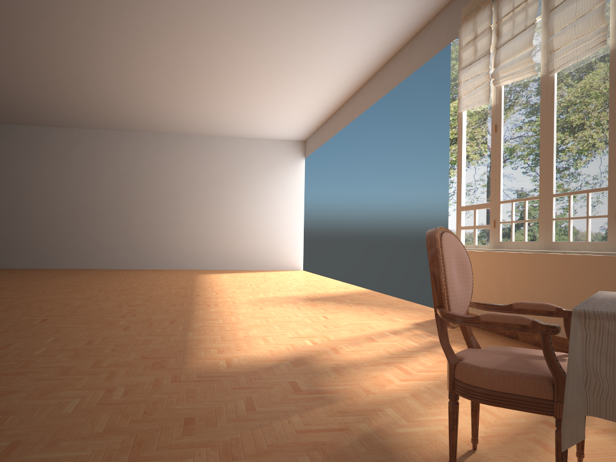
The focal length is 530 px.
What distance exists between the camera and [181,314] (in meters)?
6.14

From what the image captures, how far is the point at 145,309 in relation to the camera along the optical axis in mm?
6566

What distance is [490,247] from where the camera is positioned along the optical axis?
5620 mm

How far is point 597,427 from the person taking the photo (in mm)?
2538

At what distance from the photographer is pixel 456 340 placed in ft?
15.8

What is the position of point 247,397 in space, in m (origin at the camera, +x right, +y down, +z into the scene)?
(-0.33, 0.88, 2.93)

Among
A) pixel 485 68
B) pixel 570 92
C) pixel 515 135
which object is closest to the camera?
pixel 570 92

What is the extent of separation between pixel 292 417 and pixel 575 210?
3064 millimetres

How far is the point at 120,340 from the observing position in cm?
453

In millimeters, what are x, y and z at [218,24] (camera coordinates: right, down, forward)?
(-1308, -3091, 7758)

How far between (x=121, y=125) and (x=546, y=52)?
12379 millimetres

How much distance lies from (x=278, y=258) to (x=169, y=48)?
8.54 meters

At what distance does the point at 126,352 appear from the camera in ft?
13.3

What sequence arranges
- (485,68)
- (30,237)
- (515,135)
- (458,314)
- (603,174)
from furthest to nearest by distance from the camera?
(30,237) → (485,68) → (515,135) → (603,174) → (458,314)

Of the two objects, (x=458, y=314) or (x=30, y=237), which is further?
(x=30, y=237)

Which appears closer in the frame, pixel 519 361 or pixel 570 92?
pixel 519 361

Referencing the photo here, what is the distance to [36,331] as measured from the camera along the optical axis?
4.90 metres

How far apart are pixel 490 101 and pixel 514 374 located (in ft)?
14.8

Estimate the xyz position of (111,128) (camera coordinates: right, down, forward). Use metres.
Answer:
(-5.56, -3.09, 15.11)

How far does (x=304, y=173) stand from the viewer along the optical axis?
16.5m

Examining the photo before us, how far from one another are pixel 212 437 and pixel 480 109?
4.83 metres

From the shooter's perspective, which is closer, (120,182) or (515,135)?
(515,135)

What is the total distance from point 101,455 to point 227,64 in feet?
27.5
